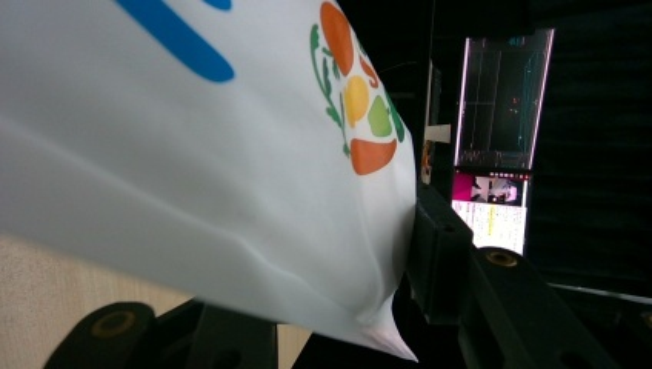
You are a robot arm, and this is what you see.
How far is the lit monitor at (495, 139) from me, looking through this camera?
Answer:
1.94m.
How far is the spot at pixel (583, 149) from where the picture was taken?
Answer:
1.92m.
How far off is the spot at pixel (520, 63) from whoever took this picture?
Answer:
1.84m.
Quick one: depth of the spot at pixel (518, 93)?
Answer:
1.87m.
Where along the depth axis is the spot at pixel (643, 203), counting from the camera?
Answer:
1.90m.
